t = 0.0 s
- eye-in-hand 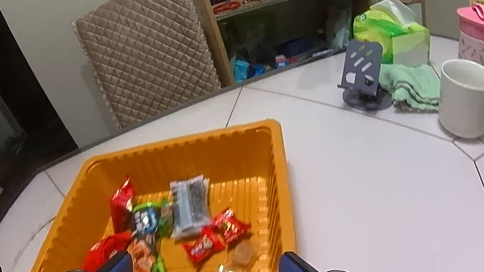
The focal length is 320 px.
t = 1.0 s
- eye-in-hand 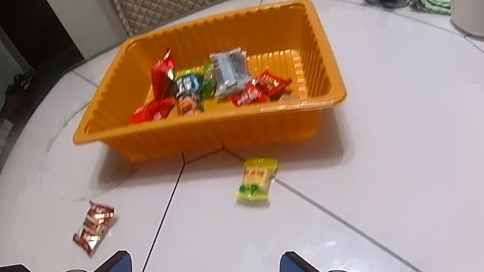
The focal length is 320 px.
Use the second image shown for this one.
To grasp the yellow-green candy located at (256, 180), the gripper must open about 0.027 m.
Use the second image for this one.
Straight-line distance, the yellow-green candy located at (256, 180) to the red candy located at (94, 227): 0.172 m.
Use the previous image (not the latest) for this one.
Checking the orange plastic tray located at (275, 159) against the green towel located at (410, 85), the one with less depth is the orange plastic tray.
